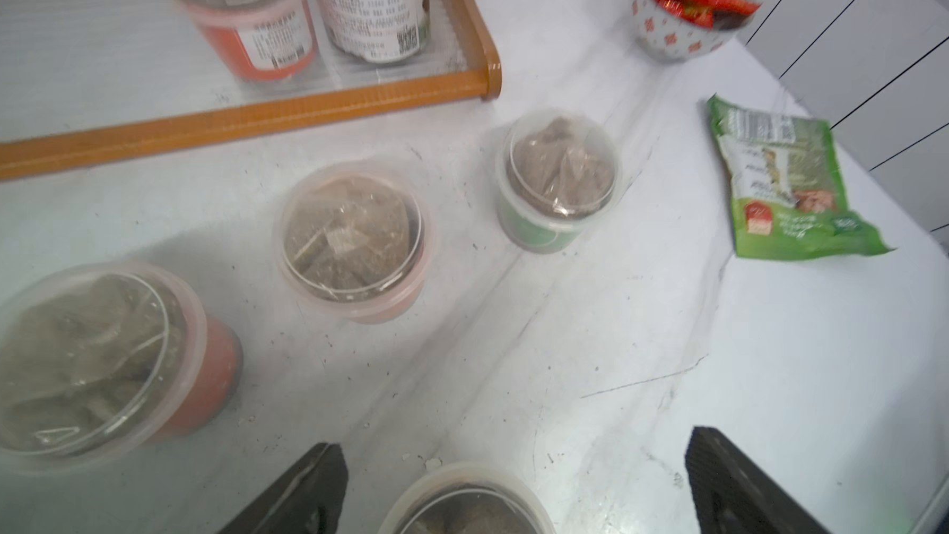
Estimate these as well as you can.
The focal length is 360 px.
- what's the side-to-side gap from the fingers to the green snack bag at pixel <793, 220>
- right 9.3 in
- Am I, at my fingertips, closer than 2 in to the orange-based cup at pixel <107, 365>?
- nope
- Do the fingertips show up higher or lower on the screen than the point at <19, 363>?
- lower
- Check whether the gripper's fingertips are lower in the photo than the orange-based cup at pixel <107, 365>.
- yep
